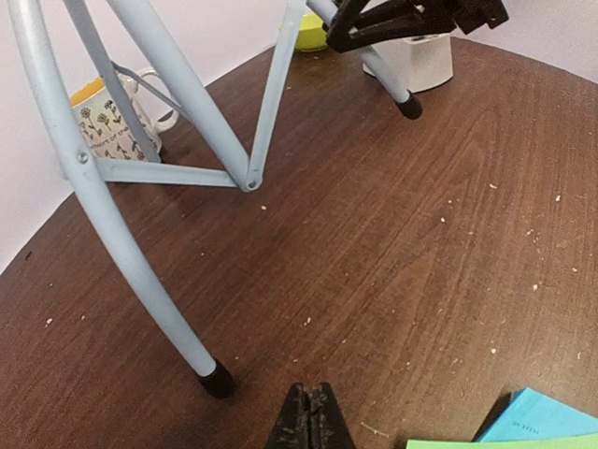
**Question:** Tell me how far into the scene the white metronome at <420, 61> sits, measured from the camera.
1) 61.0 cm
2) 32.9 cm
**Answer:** 2)

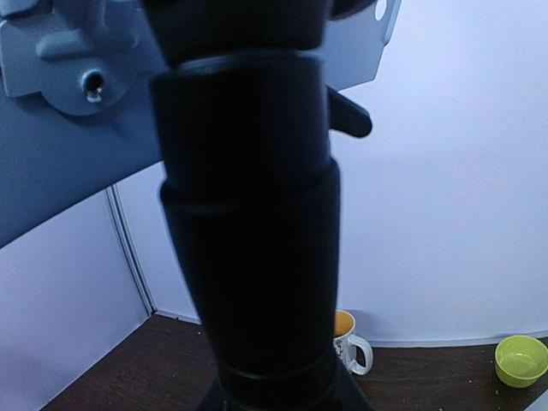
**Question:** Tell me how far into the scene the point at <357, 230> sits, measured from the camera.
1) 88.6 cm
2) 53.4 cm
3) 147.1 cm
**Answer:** 2)

